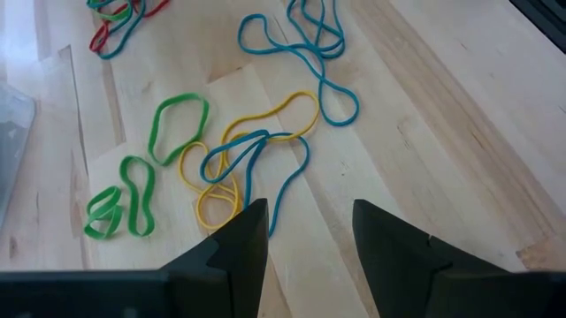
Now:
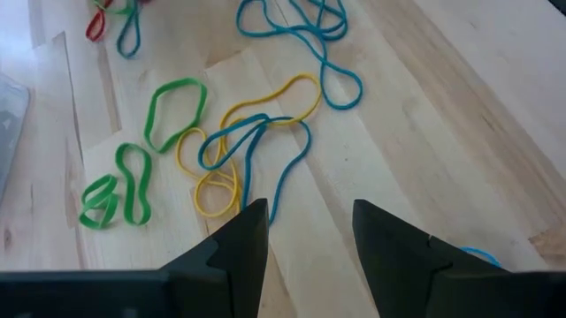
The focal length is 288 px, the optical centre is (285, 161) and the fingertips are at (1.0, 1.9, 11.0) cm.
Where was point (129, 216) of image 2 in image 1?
[133, 227]
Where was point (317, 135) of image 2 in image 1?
[316, 151]
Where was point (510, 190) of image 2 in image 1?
[499, 205]
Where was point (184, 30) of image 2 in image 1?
[187, 45]
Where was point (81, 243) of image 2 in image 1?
[86, 252]
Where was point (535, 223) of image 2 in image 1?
[522, 238]
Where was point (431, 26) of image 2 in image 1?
[424, 46]
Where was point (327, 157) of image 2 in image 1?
[325, 172]
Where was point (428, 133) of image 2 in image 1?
[422, 150]
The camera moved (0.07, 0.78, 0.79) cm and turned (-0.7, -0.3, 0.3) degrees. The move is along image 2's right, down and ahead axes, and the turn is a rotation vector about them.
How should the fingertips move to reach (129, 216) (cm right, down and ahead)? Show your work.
Match in image 1: (133, 227)
Lens distortion: small
With the camera's turn undone = (133, 227) rotated by (0.7, 0.3, -0.3) degrees = (136, 224)
Parallax in y = 224 − 216 = 8 px, too small to triangulate
Depth ≈ 21.7 cm
Right of the camera ≈ -11.9 cm
Down from the camera ≈ 4.2 cm
Offset = (right, down, depth) − fingertips = (-11.9, 4.2, 21.7) − (1.0, 1.9, 11.0) = (-12.9, 2.3, 10.7) cm
Between the fingers? no
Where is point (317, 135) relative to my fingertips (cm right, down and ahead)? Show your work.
Match in image 1: (316, 151)
Lens distortion: small, but the point shifts too little to triangulate reliably
Depth ≈ 19.8 cm
Right of the camera = (x − centre x) × depth / focal length = (317 − 285) × 19.8 / 288 = 2.2 cm
Down from the camera = (y − centre y) × depth / focal length = (135 − 161) × 19.8 / 288 = -1.8 cm
Offset = (right, down, depth) − fingertips = (2.2, -1.8, 19.8) − (1.0, 1.9, 11.0) = (1.2, -3.7, 8.8) cm
Between the fingers? no
